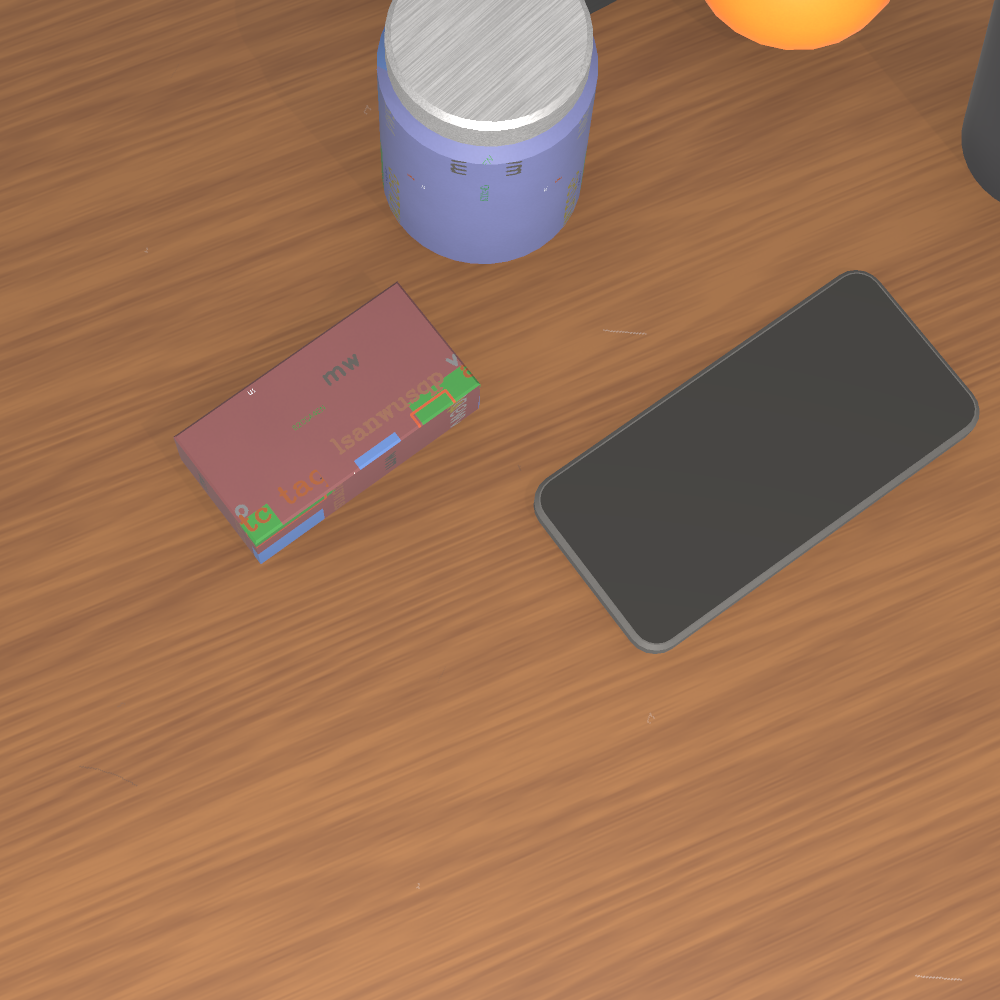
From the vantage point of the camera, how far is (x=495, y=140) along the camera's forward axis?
0.70 m

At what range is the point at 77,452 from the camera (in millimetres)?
766

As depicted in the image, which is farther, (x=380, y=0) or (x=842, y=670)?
(x=380, y=0)

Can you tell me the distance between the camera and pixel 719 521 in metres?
0.76

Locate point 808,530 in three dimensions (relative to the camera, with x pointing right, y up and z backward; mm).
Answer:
(104, -10, -757)

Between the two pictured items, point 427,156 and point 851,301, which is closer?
point 427,156

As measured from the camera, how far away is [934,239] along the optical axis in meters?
0.80

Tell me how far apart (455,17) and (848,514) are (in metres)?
0.21

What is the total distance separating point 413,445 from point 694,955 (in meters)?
0.19

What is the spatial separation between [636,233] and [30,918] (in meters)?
0.31

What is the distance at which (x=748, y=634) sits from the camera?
75.5cm

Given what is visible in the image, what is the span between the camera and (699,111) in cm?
81.1

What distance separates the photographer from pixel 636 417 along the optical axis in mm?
768

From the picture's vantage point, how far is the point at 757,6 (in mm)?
772

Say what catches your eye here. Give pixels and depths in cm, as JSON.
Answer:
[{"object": "phone", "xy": [754, 460], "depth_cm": 76.4}, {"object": "jar", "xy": [485, 121], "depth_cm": 69.0}]

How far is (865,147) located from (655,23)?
0.09 m

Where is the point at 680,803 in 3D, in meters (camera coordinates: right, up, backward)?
(0.059, -0.099, -0.738)
